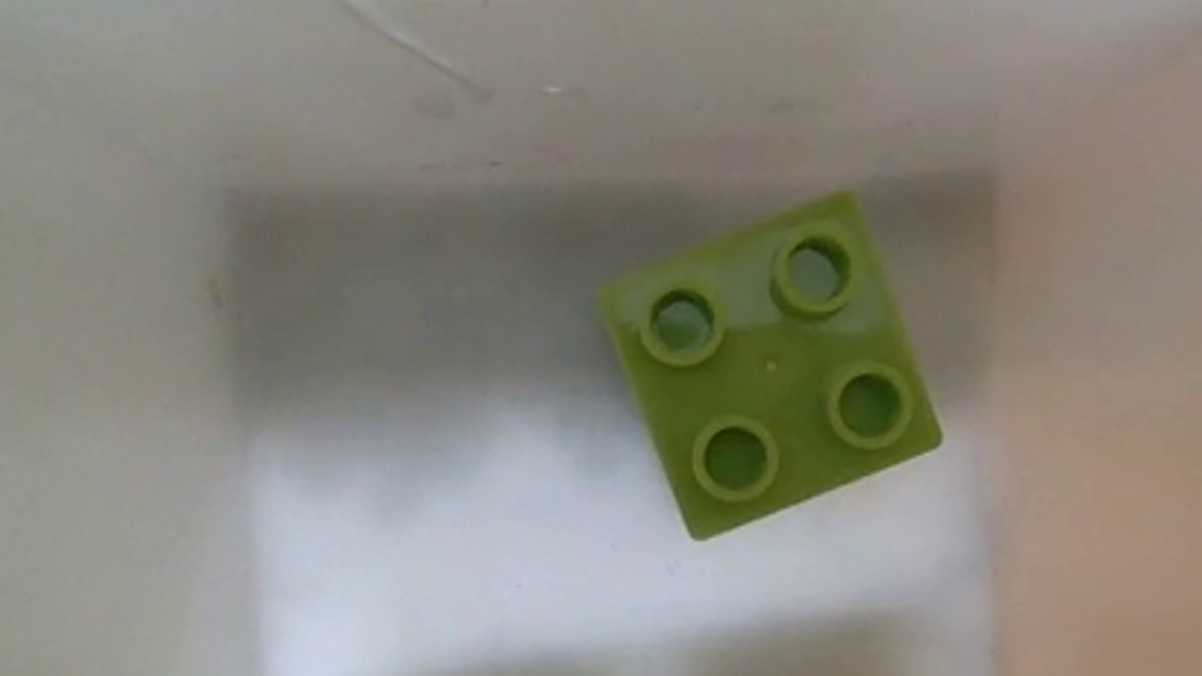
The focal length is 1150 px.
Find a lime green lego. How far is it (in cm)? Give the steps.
Position in the image: (771, 368)
Edges: (722, 238), (822, 492)
Apparent size = √((822 − 722)² + (492 − 238)²) = 273 px
Real size ≈ 3.1 cm
Depth = focal length × real size / apparent size = 1150 × 3.1 / 273 = 13.1 cm
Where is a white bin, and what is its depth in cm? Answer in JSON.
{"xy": [204, 515], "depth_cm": 13.1}
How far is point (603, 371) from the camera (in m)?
0.15
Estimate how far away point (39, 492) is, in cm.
9.4
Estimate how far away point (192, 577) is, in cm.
12.8
